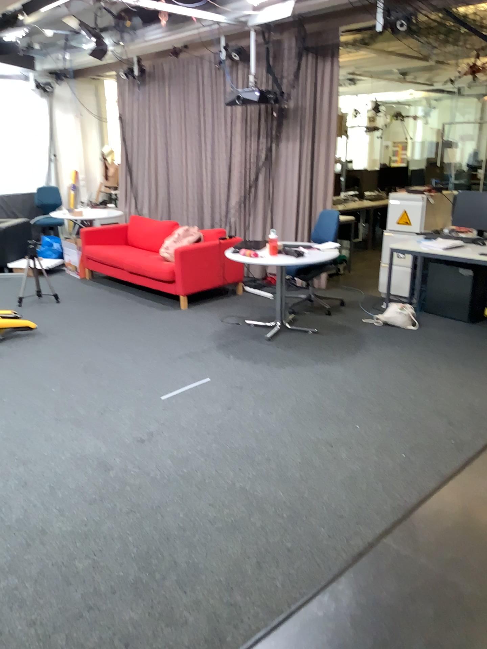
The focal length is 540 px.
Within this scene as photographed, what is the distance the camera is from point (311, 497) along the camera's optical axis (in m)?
2.57

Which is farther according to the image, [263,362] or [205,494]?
[263,362]

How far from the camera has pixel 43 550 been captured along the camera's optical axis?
7.31 ft

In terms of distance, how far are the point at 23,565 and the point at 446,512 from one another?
6.00 ft

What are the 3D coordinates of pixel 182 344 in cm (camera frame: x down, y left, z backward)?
(23, 51, -456)

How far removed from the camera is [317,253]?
467 cm

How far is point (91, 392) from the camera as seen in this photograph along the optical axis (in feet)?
12.1

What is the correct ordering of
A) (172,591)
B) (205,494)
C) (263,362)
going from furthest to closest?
(263,362), (205,494), (172,591)

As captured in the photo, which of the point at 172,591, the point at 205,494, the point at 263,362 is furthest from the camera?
the point at 263,362

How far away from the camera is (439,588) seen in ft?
6.65

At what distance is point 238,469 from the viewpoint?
2793 millimetres

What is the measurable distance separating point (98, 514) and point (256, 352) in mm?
2176

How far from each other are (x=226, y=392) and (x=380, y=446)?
44.4 inches

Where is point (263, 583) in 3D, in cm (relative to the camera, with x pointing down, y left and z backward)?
(101, -8, -205)

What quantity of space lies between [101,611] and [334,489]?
120 cm

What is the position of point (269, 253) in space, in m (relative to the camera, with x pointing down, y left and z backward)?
(-0.55, -0.23, -4.61)

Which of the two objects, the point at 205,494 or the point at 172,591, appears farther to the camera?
the point at 205,494

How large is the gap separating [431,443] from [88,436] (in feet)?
6.40

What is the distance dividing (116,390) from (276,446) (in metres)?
1.30

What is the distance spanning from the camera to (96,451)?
9.71ft

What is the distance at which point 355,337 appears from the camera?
4762mm

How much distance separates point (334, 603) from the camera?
6.44 feet

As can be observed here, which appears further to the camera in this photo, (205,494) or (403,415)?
(403,415)
